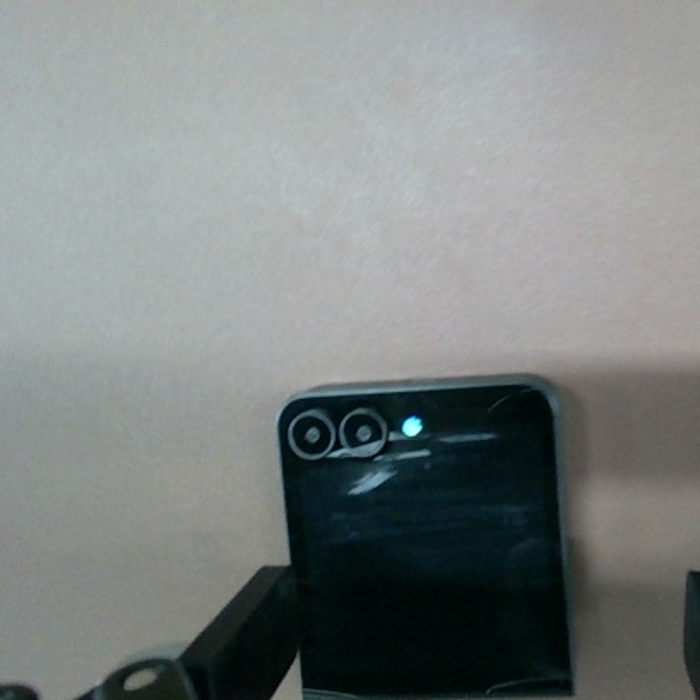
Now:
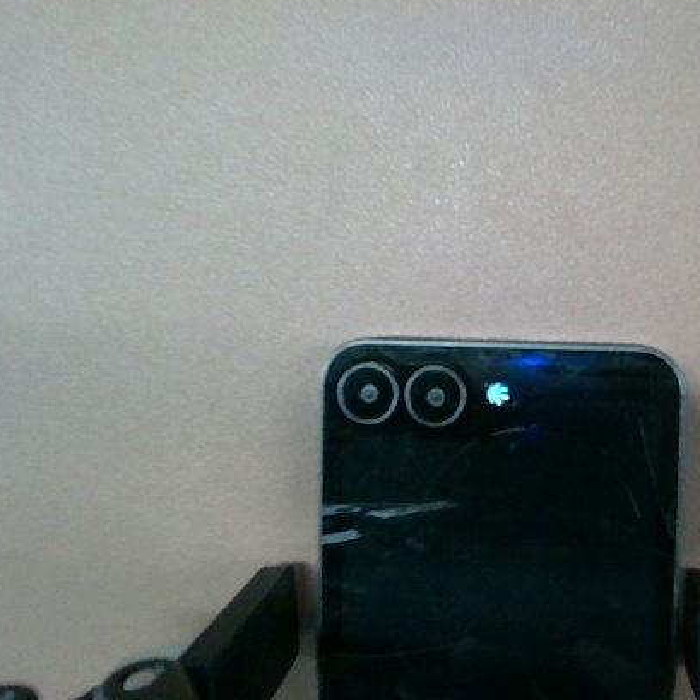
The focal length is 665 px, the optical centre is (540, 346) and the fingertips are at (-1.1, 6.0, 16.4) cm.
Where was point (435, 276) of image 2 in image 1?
[362, 332]
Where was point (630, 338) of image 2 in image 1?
[519, 364]
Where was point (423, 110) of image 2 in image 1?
[337, 201]
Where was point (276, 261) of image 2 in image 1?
[236, 329]
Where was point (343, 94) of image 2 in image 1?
[272, 193]
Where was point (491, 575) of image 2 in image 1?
[423, 566]
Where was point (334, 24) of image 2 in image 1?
[263, 139]
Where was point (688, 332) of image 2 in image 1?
[569, 351]
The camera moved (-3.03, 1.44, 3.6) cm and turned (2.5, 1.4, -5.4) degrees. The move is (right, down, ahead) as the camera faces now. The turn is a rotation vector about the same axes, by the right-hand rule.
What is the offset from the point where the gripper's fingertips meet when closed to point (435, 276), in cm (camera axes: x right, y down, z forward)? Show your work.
Match in image 1: (362, 332)
Lens distortion: small
Corrected for the turn = (362, 332) rotated by (-2.5, -1.4, 5.4) degrees = (345, 343)
Disparity in x = 345 - 435 = -90 px
Pixels from centre = 345 - 540 = -195 px
Depth = (focal length * move right - pixels from centre * move ahead) / disparity = (665 * (-3.03) - (-195) * 3.6) / (-90) = (-2014.95 - (-702)) / (-90) = -1312.95 / (-90) = 14.6 cm
Right of the camera = (x - centre x) * depth / focal length = (435 - 540) * 14.6 / 665 = -2.3 cm
Down from the camera = (y - centre y) * depth / focal length = (276 - 346) * 14.6 / 665 = -1.5 cm
From the fingertips = (right, down, depth) - fingertips = (-2.3, -1.5, 14.6) - (-1.1, 6.0, 16.4) = (-1.2, -7.5, -1.8) cm
Between the fingers? no
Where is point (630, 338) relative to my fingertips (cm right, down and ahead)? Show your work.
Match in image 1: (519, 364)
Lens distortion: small
Corrected for the turn = (519, 364) rotated by (-2.5, -1.4, 5.4) degrees = (500, 390)
Disparity in x = 500 - 630 = -130 px
Pixels from centre = 500 - 540 = -40 px
Depth = (focal length * move right - pixels from centre * move ahead) / disparity = (665 * (-3.03) - (-40) * 3.6) / (-130) = (-2014.95 - (-144)) / (-130) = -1870.95 / (-130) = 14.4 cm
Right of the camera = (x - centre x) * depth / focal length = (630 - 540) * 14.4 / 665 = 1.9 cm
Down from the camera = (y - centre y) * depth / focal length = (338 - 346) * 14.4 / 665 = -0.2 cm
From the fingertips = (right, down, depth) - fingertips = (1.9, -0.2, 14.4) - (-1.1, 6.0, 16.4) = (3.0, -6.2, -2.0) cm
Between the fingers? no
